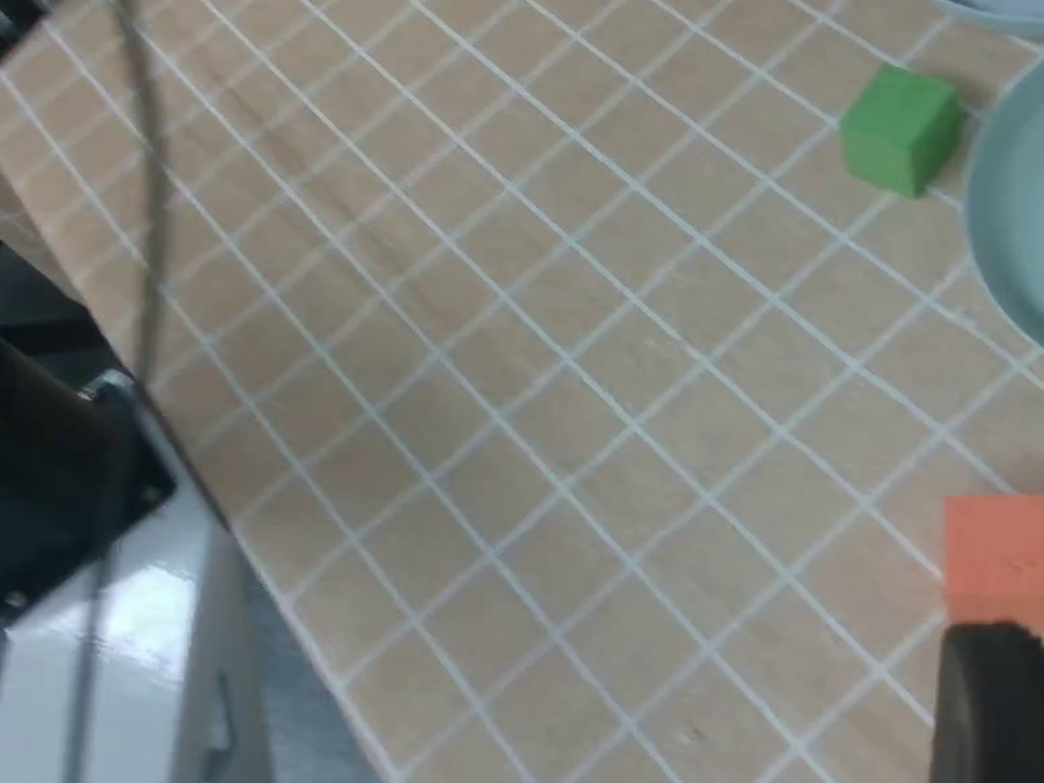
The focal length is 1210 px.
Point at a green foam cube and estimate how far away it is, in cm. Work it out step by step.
Position in the image: (900, 129)
Opposite edges: (878, 184), (922, 75)
Size in the image = sqrt((922 - 878)^2 + (184 - 75)^2) = 118 px
Physical size ≈ 4.7 cm
Depth = focal length * physical size / size in the image = 1210 * 4.7 / 118 = 48.2 cm
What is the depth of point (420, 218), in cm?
59.9
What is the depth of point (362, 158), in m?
0.631
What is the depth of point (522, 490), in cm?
51.0
